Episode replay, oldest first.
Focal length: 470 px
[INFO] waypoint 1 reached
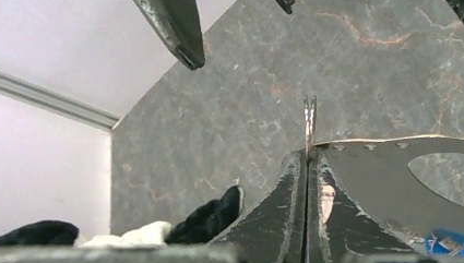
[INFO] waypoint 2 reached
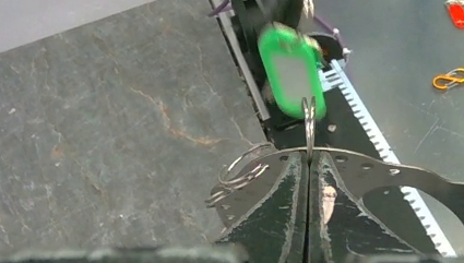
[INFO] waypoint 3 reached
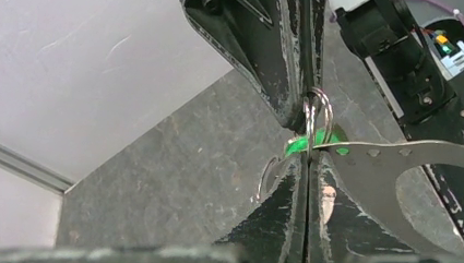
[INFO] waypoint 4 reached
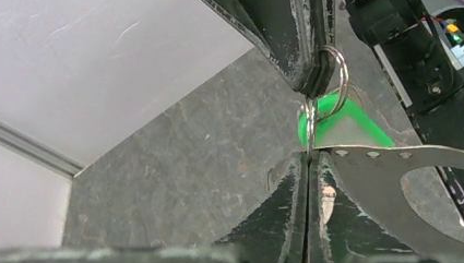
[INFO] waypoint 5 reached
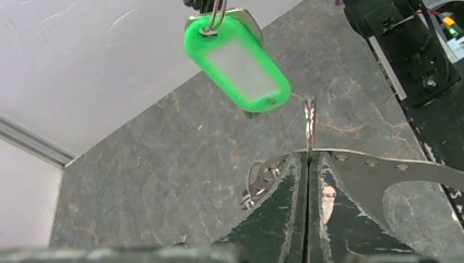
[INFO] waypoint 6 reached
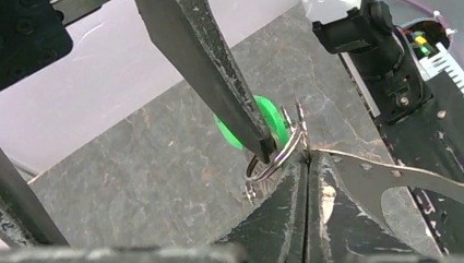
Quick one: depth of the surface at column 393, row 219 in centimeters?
51.8 centimetres
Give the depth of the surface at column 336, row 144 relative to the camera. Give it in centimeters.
62.6 centimetres
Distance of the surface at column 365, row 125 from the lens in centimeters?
61.2 centimetres
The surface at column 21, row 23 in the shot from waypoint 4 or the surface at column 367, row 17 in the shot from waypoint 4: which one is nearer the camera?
the surface at column 367, row 17 in the shot from waypoint 4
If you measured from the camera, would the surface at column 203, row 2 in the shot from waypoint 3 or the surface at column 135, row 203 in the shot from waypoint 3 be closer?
the surface at column 203, row 2 in the shot from waypoint 3
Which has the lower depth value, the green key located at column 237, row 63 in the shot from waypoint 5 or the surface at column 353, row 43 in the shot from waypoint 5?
the green key located at column 237, row 63 in the shot from waypoint 5
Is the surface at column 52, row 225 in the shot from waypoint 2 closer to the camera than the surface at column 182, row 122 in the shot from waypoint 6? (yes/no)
yes
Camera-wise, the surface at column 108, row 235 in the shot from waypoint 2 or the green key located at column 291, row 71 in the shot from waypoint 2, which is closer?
the green key located at column 291, row 71 in the shot from waypoint 2
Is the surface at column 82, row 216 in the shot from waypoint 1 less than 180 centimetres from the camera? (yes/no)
yes
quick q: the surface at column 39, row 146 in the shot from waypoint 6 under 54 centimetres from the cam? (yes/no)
no
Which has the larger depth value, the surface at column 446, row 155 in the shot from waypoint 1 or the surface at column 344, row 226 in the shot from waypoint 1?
the surface at column 446, row 155 in the shot from waypoint 1
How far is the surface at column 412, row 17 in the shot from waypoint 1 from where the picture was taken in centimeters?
53.6 centimetres
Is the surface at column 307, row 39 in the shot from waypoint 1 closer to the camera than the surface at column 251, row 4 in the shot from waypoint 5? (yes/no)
yes
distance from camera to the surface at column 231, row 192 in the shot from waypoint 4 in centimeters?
74.7 centimetres
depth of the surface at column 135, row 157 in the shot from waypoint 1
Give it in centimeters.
94.9 centimetres
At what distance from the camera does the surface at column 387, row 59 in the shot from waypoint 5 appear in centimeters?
61.2 centimetres
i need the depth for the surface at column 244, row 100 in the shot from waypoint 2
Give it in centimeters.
65.3 centimetres
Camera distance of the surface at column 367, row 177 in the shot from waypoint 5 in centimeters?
14.9 centimetres
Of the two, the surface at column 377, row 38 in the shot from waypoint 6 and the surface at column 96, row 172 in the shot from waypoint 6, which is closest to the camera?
the surface at column 377, row 38 in the shot from waypoint 6
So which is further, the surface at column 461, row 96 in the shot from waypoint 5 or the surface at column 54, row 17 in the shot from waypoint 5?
the surface at column 54, row 17 in the shot from waypoint 5
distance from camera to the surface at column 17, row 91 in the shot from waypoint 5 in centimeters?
100.5 centimetres
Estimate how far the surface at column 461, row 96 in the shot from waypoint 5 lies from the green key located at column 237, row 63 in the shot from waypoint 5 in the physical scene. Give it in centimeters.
46.7 centimetres
